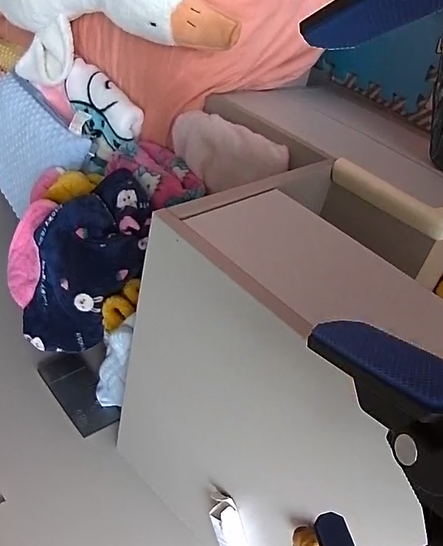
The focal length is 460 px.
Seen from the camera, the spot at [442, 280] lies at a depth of 0.90 m.
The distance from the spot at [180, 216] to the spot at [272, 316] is 0.14 m.
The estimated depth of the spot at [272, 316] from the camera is 0.36 m.
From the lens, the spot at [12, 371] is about 0.79 m away.
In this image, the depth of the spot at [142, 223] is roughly 0.68 m.
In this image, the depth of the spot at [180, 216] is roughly 0.44 m.
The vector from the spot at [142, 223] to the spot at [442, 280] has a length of 0.64 m.
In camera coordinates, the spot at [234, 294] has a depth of 0.39 m.
